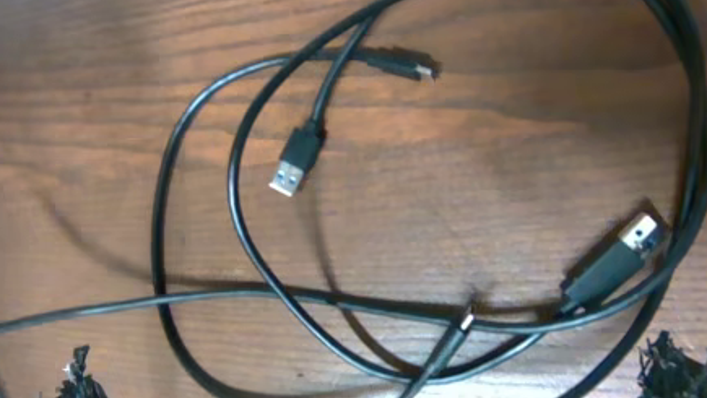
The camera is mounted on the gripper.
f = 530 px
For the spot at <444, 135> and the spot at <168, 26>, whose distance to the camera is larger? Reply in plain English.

Probably the spot at <168, 26>.

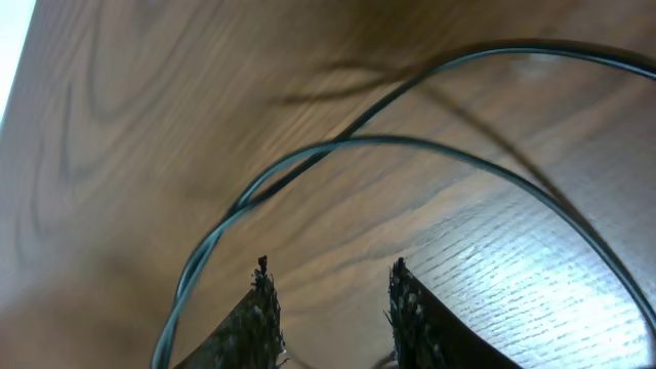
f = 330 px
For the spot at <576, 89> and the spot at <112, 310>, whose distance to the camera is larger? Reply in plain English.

Probably the spot at <112, 310>.

